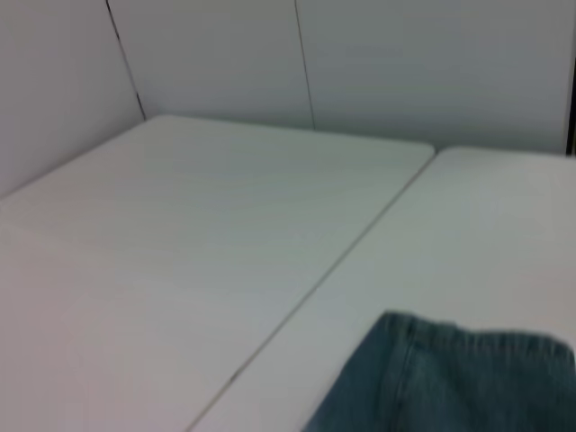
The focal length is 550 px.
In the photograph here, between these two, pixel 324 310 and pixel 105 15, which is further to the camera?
pixel 105 15

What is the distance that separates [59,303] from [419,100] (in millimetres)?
562

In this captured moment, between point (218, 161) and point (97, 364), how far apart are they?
42.0cm

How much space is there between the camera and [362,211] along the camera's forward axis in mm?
668

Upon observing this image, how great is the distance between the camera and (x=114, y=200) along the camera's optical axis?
82.8cm

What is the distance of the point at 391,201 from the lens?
0.678 meters

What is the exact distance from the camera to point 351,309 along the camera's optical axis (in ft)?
1.733

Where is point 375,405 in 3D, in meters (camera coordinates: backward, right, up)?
(-0.429, 0.073, -0.145)

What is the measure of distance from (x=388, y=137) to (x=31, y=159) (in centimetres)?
59.9

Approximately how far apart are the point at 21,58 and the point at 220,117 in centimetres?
34.7

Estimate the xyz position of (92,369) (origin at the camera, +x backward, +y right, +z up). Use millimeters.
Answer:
(-527, -180, -143)

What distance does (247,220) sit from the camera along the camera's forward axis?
27.68 inches

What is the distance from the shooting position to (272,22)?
2.876ft

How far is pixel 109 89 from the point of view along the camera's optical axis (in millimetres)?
1053

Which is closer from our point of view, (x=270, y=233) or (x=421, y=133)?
(x=270, y=233)

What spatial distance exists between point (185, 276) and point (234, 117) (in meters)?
0.482

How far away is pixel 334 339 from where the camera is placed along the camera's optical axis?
1.634 feet

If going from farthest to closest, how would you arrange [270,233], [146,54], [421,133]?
1. [146,54]
2. [421,133]
3. [270,233]

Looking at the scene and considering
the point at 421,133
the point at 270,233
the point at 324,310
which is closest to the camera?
the point at 324,310

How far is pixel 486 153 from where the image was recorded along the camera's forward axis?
0.732 metres

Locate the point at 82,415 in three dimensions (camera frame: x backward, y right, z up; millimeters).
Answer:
(-481, -173, -171)

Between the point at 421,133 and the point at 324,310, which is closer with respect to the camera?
the point at 324,310

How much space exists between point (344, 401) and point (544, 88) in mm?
508
